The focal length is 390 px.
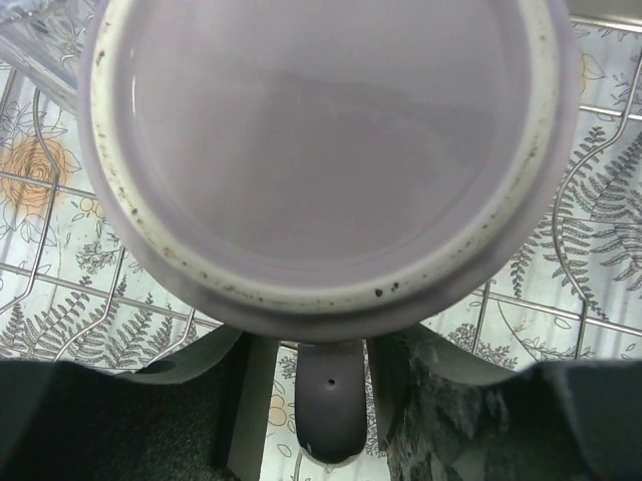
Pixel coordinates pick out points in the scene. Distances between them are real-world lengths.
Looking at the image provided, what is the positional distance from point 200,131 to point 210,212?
0.017 metres

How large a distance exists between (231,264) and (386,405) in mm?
52

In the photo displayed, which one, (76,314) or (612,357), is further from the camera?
(76,314)

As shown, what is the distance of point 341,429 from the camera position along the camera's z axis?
0.089 meters

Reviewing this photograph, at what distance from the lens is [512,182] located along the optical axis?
0.237 feet

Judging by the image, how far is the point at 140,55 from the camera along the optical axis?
0.260 feet

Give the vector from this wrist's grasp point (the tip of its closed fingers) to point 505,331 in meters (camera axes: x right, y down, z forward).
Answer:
(0.092, 0.025, 0.049)

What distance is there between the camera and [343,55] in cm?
7.6

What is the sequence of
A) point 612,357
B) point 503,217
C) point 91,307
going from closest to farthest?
point 503,217, point 612,357, point 91,307

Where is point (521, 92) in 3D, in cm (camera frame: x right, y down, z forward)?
(3.7, -2.9, 7.4)

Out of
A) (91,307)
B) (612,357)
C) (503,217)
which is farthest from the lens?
(91,307)

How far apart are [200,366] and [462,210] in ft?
0.189

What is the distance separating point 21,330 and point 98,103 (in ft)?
0.677

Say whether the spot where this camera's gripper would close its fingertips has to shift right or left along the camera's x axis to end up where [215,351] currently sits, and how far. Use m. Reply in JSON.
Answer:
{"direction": "left", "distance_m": 0.023}

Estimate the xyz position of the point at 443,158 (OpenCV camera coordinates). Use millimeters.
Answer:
(23, -17, 75)

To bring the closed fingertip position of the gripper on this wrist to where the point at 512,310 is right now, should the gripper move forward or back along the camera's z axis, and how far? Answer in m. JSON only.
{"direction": "forward", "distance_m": 0.049}

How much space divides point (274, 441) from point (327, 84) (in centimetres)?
18.8

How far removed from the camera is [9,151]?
8.99 inches

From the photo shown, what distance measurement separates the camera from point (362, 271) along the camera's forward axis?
0.245 ft

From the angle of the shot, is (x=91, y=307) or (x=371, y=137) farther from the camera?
(x=91, y=307)

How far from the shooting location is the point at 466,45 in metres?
0.075

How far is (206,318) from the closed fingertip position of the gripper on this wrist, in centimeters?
9.1

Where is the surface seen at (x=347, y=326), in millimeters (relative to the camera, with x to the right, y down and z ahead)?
(4, 16, 76)

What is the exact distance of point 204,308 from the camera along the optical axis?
0.079m

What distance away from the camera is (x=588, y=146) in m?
0.200

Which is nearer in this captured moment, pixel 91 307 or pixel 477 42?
pixel 477 42
